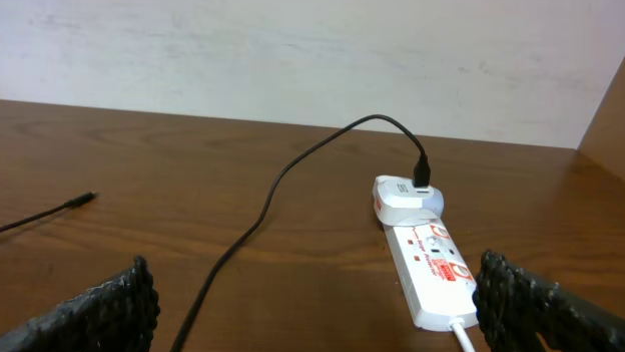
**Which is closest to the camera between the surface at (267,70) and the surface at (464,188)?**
The closer one is the surface at (464,188).

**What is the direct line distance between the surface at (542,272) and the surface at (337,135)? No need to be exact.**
About 350 mm.

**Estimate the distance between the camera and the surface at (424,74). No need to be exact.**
I'd estimate 574 mm.

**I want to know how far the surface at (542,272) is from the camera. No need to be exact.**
Somewhere near 343 mm.

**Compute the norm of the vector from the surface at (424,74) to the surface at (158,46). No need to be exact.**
Around 460 mm, point to point.

